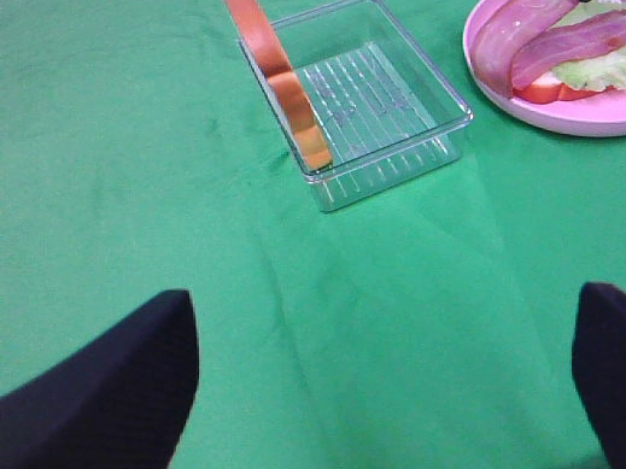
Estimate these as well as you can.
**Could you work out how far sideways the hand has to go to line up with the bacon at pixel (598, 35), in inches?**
It comes to 7 in to the right.

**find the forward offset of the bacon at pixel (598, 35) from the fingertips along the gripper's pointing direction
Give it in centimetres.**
About 39 cm along the axis.

